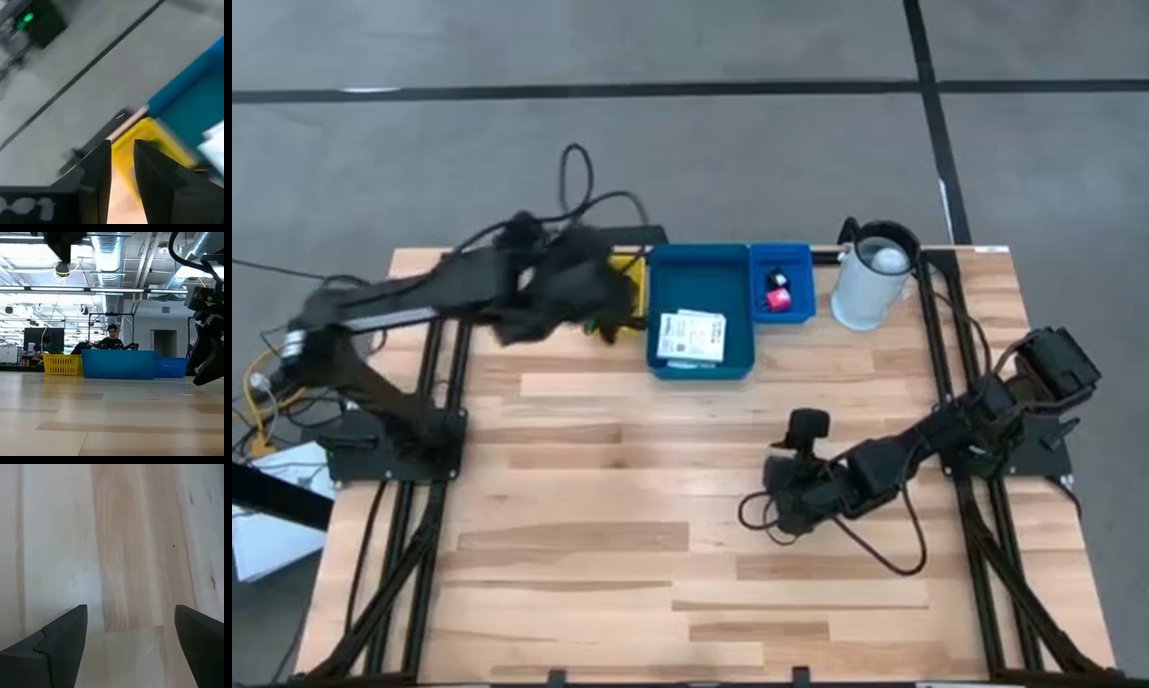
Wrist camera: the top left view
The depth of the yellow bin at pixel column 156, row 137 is 42cm.
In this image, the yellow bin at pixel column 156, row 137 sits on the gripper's right.
